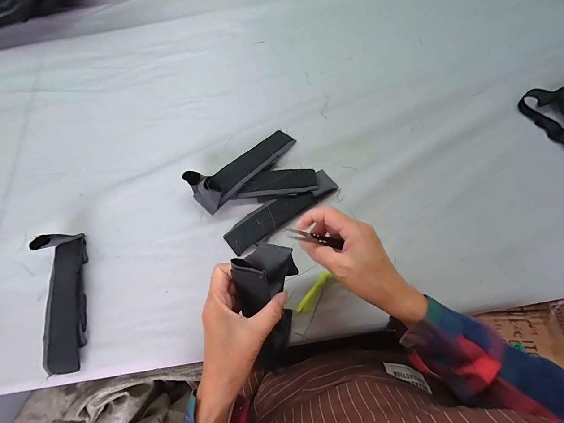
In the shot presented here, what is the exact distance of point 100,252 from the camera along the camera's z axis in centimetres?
41.8

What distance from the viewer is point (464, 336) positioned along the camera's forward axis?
259 mm

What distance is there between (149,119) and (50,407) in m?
0.803

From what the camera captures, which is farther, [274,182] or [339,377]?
[274,182]

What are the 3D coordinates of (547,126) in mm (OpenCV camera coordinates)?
(460, -147, 456)

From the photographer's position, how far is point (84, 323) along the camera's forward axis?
1.235 feet

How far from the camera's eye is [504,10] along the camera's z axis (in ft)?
1.611

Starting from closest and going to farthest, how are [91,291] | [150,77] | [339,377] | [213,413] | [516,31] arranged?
[213,413] → [339,377] → [91,291] → [516,31] → [150,77]

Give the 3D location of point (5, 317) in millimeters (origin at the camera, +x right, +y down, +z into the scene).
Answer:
(-405, 155, 385)

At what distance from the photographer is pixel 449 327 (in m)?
0.260

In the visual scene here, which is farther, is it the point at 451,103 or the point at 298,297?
the point at 451,103

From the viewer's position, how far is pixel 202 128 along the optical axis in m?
0.616

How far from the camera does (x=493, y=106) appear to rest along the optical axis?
486 mm

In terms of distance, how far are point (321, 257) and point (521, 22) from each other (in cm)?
56.5

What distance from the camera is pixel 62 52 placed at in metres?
0.635

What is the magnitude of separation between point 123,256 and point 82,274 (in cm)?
6.0

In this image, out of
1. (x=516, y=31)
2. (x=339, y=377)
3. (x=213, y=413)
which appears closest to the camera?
(x=213, y=413)

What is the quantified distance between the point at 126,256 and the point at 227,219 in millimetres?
166

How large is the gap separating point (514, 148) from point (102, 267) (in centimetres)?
70.6

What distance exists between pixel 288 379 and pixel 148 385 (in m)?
0.525

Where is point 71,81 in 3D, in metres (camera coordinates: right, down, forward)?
(-0.456, -0.281, 0.568)

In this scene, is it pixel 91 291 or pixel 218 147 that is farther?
pixel 218 147

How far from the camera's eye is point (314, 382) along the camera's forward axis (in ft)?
1.118
